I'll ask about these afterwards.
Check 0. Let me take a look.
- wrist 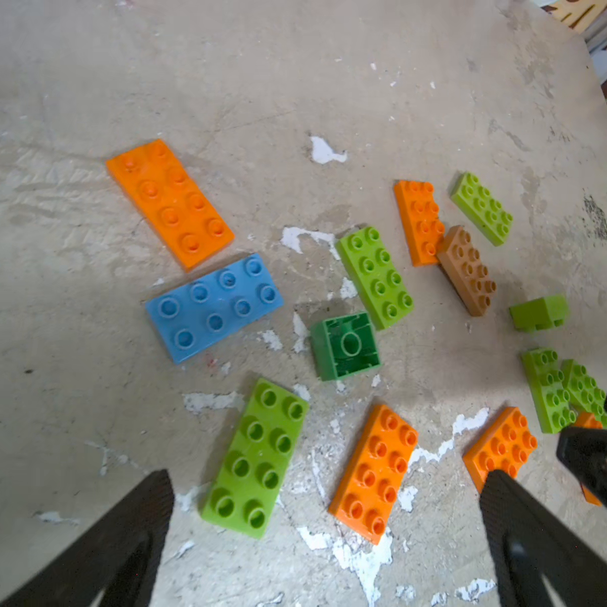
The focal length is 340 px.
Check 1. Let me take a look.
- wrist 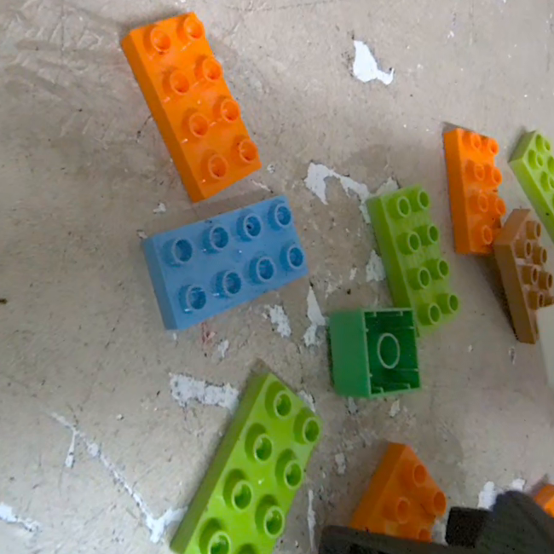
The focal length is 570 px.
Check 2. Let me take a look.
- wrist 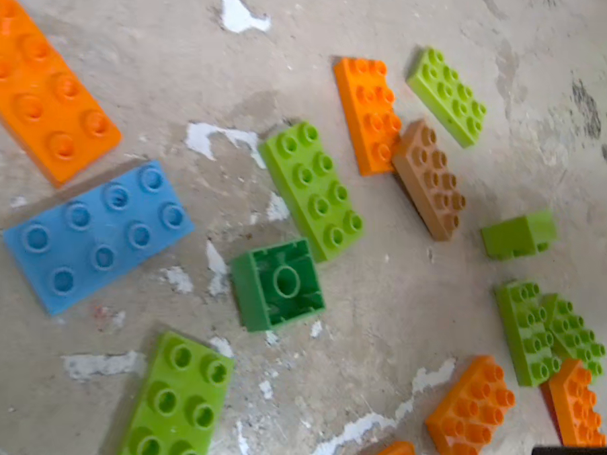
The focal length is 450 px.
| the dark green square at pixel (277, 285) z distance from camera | 7.9 inches |
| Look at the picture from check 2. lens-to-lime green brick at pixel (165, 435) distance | 6.5 inches |
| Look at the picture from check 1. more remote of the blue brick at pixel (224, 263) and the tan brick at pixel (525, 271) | the tan brick |
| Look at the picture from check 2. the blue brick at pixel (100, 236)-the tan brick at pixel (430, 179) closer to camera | the blue brick |
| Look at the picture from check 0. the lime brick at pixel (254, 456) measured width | 1.3 inches |
